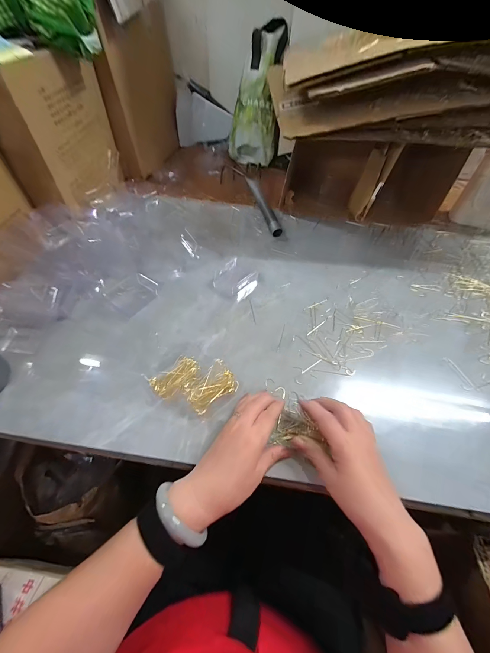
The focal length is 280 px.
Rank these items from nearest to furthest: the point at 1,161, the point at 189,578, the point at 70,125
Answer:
the point at 189,578, the point at 1,161, the point at 70,125

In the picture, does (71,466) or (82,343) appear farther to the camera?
(71,466)

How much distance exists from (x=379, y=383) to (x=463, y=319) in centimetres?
22.5

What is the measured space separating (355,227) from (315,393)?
1.467 feet

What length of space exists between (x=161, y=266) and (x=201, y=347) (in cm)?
20.3

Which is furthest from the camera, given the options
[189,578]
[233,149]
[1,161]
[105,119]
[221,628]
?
[233,149]

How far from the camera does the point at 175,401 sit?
1.241 feet

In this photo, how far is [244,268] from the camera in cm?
55.1

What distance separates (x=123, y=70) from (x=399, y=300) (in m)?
0.79

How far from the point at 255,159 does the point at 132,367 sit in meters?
0.72

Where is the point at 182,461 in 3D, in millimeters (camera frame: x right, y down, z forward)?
(-76, 165, 341)

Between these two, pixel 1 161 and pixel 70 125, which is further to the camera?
pixel 70 125

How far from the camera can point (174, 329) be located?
0.46 m

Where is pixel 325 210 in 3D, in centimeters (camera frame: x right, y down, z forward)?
(20.4, -29.3, 70.7)

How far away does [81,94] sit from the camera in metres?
0.58

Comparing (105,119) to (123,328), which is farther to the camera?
(105,119)

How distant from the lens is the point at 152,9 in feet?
2.23

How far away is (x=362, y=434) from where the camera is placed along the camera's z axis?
31.0 centimetres

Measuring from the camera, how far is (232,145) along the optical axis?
0.83 meters

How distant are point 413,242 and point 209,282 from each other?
47.2 cm

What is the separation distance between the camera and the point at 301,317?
48.4 centimetres

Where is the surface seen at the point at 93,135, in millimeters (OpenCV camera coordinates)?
(-336, -423, 619)

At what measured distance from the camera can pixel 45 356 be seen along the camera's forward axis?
42.9 centimetres
